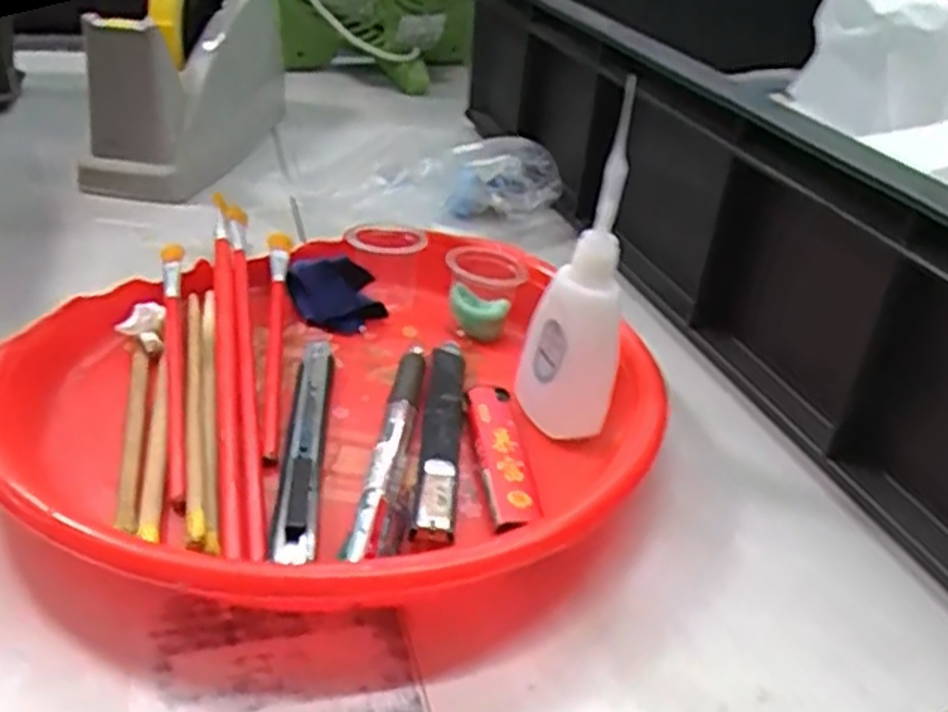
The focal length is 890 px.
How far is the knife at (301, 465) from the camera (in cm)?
33.7
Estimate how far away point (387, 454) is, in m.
0.327
